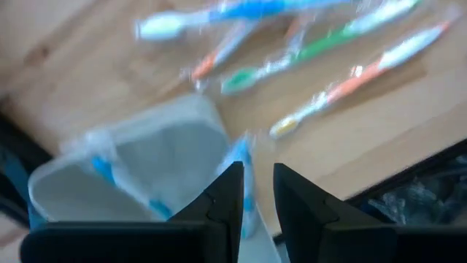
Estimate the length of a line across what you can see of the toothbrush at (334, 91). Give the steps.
Real size ≈ 20.0 cm
Opposite edges: (269, 132), (452, 20)
Size in the image = √((452 - 269)² + (132 - 20)²) = 215 px
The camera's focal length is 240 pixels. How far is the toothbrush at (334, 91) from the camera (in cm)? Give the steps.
Depth = focal length · real size / size in the image = 240 · 20.0 / 215 = 22.3 cm
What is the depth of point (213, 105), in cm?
23.2
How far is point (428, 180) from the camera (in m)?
0.306
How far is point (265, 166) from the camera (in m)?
0.273
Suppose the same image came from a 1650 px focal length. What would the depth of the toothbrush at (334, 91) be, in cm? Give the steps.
Depth = focal length · real size / size in the image = 1650 · 20.0 / 215 = 153.5 cm
